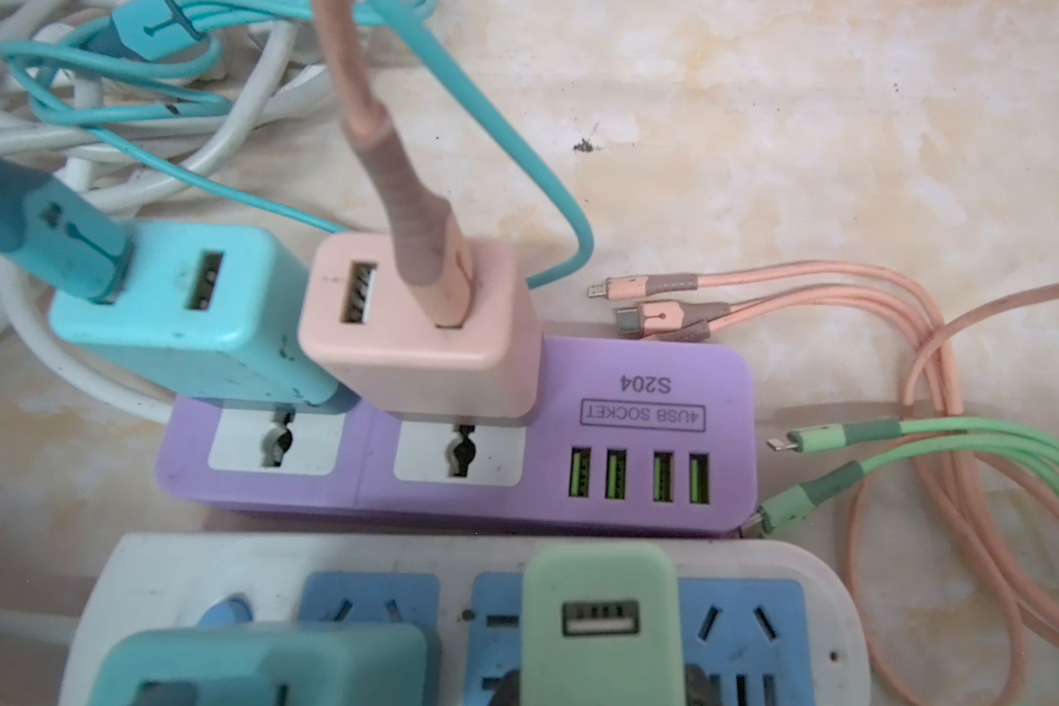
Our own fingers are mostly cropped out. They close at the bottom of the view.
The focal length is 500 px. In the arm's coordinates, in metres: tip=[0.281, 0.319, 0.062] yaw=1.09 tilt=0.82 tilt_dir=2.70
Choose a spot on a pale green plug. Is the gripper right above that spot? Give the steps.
Pale green plug: pixel (600, 650)
Where the gripper would land: (597, 694)
Offset right in the picture: about 0.002 m
Offset up in the picture: about 0.009 m
Picture right, in the arm's axes = (cos(yaw), sin(yaw)) = (cos(1.09), sin(1.09)) = (0.462, 0.887)
Picture up, in the arm's axes = (-sin(yaw), cos(yaw)) = (-0.887, 0.462)
Move = offset right * picture right + offset up * picture up = 0.002 * (0.462, 0.887) + 0.009 * (-0.887, 0.462) = (-0.007, 0.006) m
Target = tip + move = (0.281, 0.319) + (-0.007, 0.006) = (0.274, 0.325) m
Distance to move = sqrt((-0.007)^2 + 0.006^2) = 0.009 m
Lined up (within 0.02 m)? 0.009 < 0.02, so yes
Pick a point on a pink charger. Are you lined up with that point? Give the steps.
Pink charger: pixel (413, 334)
Where the gripper would land: (597, 694)
Offset right in the picture: about -0.032 m
Offset up in the picture: about 0.059 m
Picture right, in the arm's axes = (cos(yaw), sin(yaw)) = (cos(1.09), sin(1.09)) = (0.462, 0.887)
Picture up, in the arm's axes = (-sin(yaw), cos(yaw)) = (-0.887, 0.462)
Move = offset right * picture right + offset up * picture up = -0.032 * (0.462, 0.887) + 0.059 * (-0.887, 0.462) = (-0.067, -0.001) m
Target = tip + move = (0.281, 0.319) + (-0.067, -0.001) = (0.214, 0.318) m
Distance to move = sqrt((-0.067)^2 + (-0.001)^2) = 0.067 m
Lined up (within 0.02 m)? 0.067 >= 0.02, so no
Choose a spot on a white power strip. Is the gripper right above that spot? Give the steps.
White power strip: pixel (836, 604)
Where the gripper would land: (597, 694)
Offset right in the picture: about 0.057 m
Offset up in the picture: about 0.015 m
Picture right, in the arm's axes = (cos(yaw), sin(yaw)) = (cos(1.09), sin(1.09)) = (0.462, 0.887)
Picture up, in the arm's axes = (-sin(yaw), cos(yaw)) = (-0.887, 0.462)
Move = offset right * picture right + offset up * picture up = 0.057 * (0.462, 0.887) + 0.015 * (-0.887, 0.462) = (0.013, 0.057) m
Target = tip + move = (0.281, 0.319) + (0.013, 0.057) = (0.294, 0.376) m
Distance to move = sqrt(0.013^2 + 0.057^2) = 0.058 m
Lined up (within 0.02 m)? 0.058 >= 0.02, so no
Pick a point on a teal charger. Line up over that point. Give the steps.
Teal charger: pixel (188, 311)
Where the gripper would land: (597, 694)
Offset right in the picture: about -0.075 m
Offset up in the picture: about 0.064 m
Picture right, in the arm's axes = (cos(yaw), sin(yaw)) = (cos(1.09), sin(1.09)) = (0.462, 0.887)
Picture up, in the arm's axes = (-sin(yaw), cos(yaw)) = (-0.887, 0.462)
Move = offset right * picture right + offset up * picture up = -0.075 * (0.462, 0.887) + 0.064 * (-0.887, 0.462) = (-0.091, -0.037) m
Target = tip + move = (0.281, 0.319) + (-0.091, -0.037) = (0.190, 0.282) m
Distance to move = sqrt((-0.091)^2 + (-0.037)^2) = 0.098 m
Already lined up (within 0.02 m)? 0.098 >= 0.02, so no
